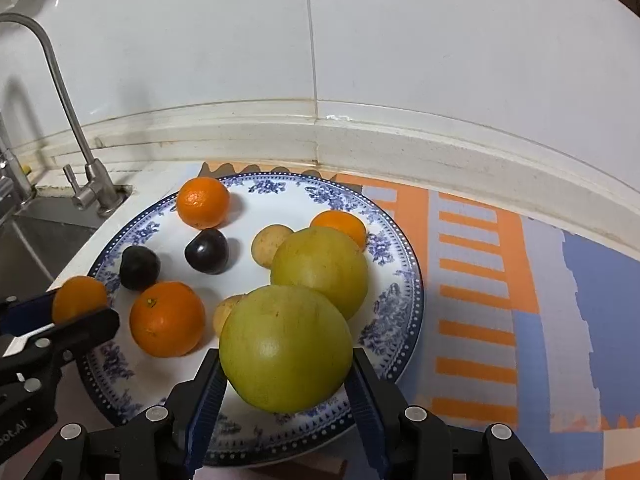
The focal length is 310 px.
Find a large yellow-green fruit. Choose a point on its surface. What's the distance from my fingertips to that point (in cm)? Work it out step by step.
Where the fingertips would meet: at (287, 357), depth ≈ 12.9 cm
Large yellow-green fruit: at (284, 340), depth ≈ 8.6 cm
Forward = object depth - fingertip depth = 8.6 - 12.9 = -4.3 cm
Right of the fingertips ≈ -0.1 cm
Down from the fingertips ≈ -1.7 cm
Total distance = √(forward² + right² + down²) = √((-4.3)² + (-0.1)² + (-1.7)²) = 4.6 cm
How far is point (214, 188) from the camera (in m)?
0.20
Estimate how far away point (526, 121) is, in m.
0.17
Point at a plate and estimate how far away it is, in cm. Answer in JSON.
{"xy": [125, 380], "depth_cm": 13.6}
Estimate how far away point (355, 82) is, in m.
0.22
